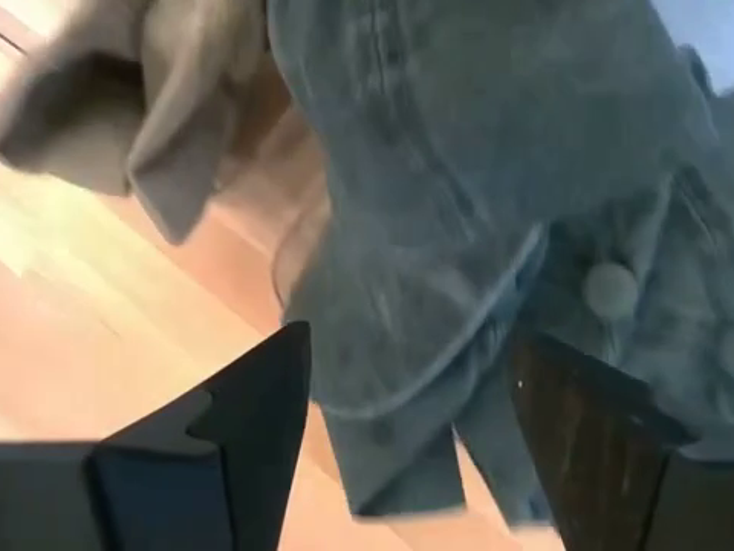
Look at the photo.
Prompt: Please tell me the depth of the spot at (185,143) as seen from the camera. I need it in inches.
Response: About 8.9 inches.

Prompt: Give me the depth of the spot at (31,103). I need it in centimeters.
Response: About 20.9 centimeters.

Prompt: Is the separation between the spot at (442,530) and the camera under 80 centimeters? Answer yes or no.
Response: Yes.

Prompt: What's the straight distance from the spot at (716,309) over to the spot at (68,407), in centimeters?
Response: About 43.1 centimeters.

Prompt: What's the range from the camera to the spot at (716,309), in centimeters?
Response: About 15.6 centimeters.

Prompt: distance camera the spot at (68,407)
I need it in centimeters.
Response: About 39.0 centimeters.

